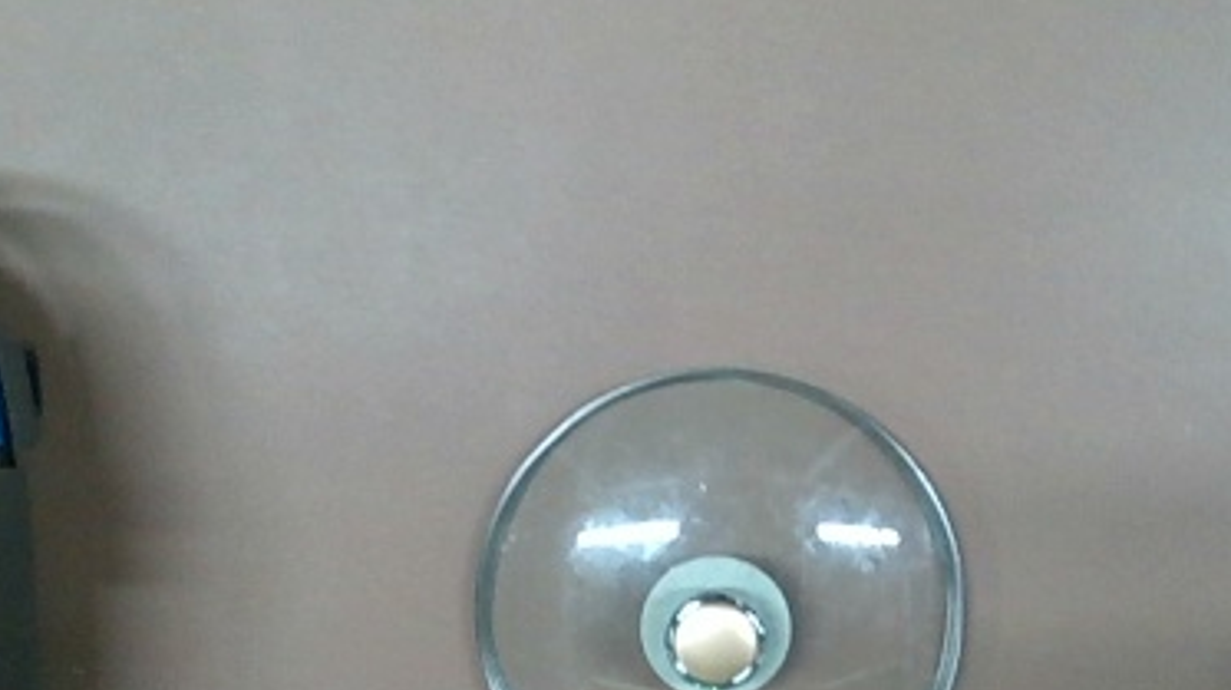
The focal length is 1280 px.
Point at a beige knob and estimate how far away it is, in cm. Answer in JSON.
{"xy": [714, 635], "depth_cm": 58.0}
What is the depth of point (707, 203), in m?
0.615
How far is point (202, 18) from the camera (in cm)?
61.5
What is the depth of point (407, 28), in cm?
61.1
